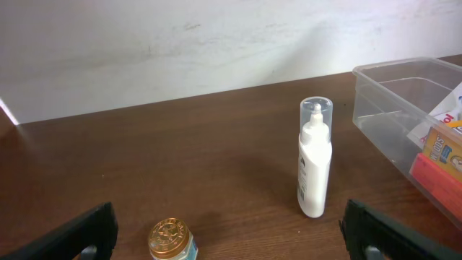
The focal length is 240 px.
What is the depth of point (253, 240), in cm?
26.2
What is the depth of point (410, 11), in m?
0.556
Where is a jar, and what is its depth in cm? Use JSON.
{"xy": [170, 239], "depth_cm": 22.0}
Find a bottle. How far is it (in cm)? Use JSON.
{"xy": [315, 146], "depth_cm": 22.5}
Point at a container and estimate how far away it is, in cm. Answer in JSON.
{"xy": [405, 86], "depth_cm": 40.0}
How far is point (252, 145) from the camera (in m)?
0.412
